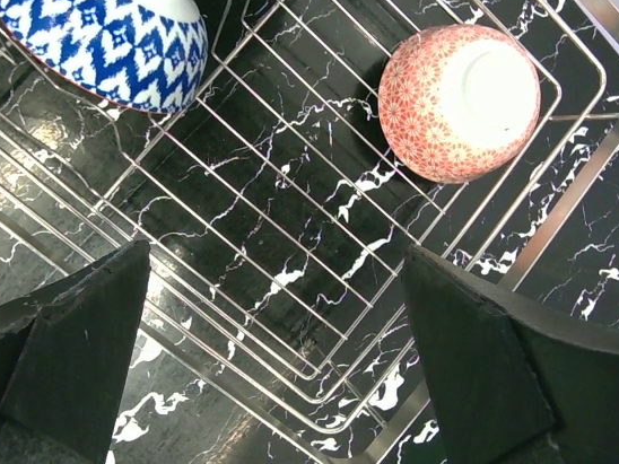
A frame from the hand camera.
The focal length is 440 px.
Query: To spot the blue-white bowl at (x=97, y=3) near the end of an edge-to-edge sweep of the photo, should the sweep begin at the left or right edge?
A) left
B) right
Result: B
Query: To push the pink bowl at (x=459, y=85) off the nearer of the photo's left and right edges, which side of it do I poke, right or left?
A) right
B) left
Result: B
